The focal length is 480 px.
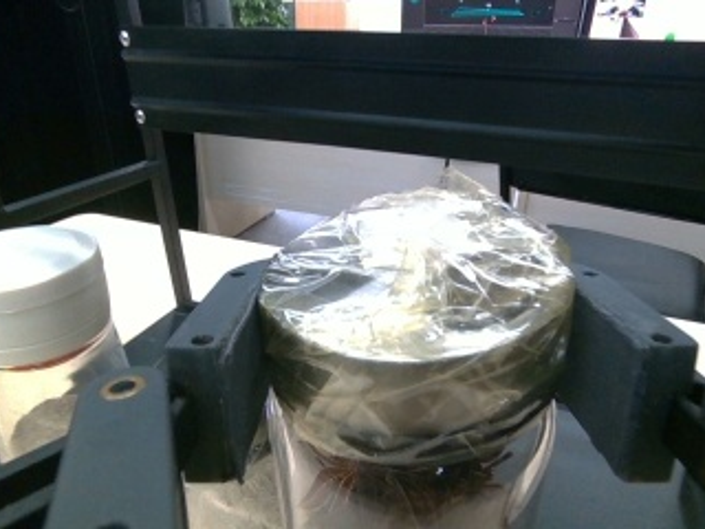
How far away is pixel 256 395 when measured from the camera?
0.278 ft

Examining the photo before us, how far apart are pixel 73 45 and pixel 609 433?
1.868 m

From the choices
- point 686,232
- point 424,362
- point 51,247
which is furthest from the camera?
point 686,232

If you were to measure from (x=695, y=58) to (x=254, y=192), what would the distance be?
5.982 ft

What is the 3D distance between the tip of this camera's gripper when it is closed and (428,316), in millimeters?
37

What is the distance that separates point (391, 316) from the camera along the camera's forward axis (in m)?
0.076

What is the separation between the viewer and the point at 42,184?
5.169ft

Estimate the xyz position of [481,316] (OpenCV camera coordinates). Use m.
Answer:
(0.020, 0.008, 0.075)

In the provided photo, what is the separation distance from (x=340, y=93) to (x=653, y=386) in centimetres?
24.7

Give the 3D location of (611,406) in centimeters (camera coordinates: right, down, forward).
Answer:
(4.2, 2.3, 7.6)

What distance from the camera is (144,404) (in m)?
0.063

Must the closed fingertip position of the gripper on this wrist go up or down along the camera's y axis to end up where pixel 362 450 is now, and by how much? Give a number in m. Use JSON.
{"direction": "down", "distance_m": 0.022}

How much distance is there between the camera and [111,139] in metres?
1.642

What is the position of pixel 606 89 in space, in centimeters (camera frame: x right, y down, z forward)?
(12.2, -8.4, 22.5)

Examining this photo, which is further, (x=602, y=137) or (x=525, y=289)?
(x=602, y=137)

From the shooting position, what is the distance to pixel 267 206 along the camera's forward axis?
194.1 centimetres

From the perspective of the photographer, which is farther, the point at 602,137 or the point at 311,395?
the point at 602,137

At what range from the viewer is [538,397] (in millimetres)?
77

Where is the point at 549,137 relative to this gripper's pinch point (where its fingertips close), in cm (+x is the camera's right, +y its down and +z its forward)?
(8.9, -7.2, 13.1)

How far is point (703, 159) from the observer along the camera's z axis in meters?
0.222

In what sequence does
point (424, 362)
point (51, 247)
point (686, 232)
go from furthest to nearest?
1. point (686, 232)
2. point (51, 247)
3. point (424, 362)

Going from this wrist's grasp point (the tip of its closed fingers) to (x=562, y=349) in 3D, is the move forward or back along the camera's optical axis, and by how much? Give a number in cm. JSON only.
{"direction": "back", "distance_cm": 3.0}

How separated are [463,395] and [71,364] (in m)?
0.181

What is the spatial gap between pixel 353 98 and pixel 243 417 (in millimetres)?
234

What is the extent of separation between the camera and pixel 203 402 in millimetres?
70

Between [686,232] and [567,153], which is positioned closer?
[567,153]

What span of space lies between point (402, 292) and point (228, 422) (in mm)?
34
